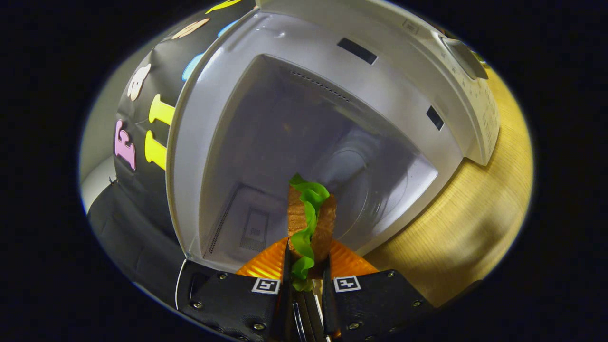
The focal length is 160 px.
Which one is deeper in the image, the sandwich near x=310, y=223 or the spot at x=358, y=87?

The sandwich near x=310, y=223 is the farther one.

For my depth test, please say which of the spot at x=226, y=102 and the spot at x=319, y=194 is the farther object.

It's the spot at x=319, y=194.

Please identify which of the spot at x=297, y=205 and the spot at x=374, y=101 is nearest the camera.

Pretty sure it's the spot at x=374, y=101.

